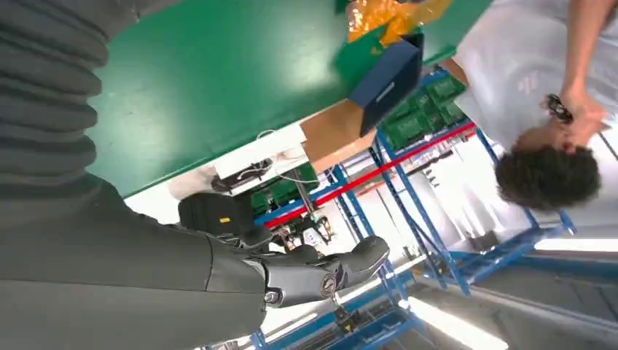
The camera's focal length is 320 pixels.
[request] Depth estimate for the surface at (302, 223), please.
a) 4.0 m b) 7.1 m c) 12.7 m
[reply] a)
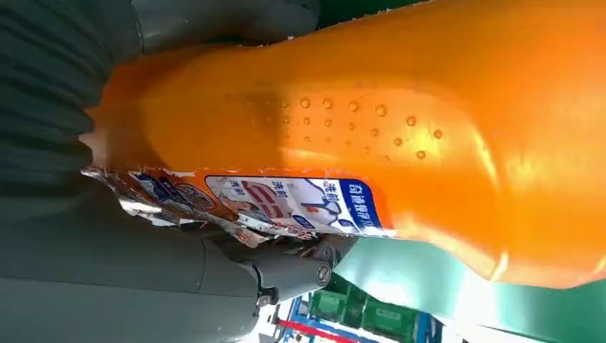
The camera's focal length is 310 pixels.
[request] Depth estimate for the surface at (559, 329), please. Give it in meters. Round it.
[reply] 0.4 m.
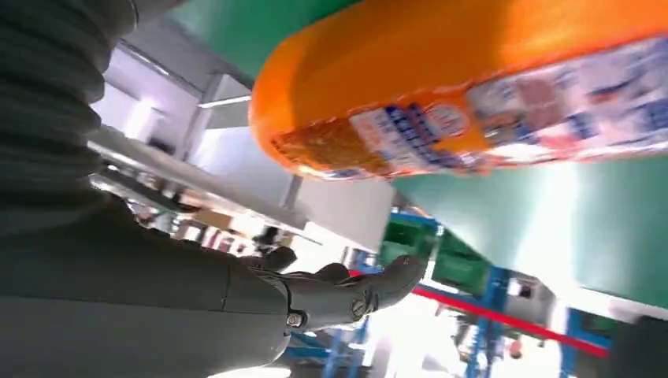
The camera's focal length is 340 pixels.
[request] Depth estimate for the surface at (597, 238), please.
a) 0.9 m b) 0.5 m c) 0.3 m d) 1.4 m
[reply] c)
